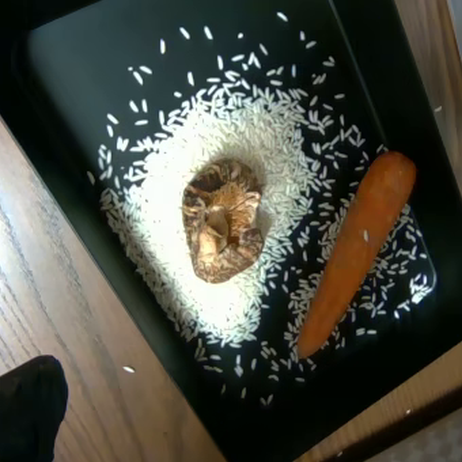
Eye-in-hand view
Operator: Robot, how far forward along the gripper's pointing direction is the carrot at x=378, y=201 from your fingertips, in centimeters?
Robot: 16.1 cm
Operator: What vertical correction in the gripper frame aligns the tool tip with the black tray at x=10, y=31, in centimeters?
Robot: 6.2 cm up
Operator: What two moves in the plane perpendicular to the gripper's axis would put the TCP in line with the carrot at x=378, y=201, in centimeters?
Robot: 6.0 cm right, 2.9 cm down
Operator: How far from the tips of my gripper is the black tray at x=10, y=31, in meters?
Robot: 0.197 m
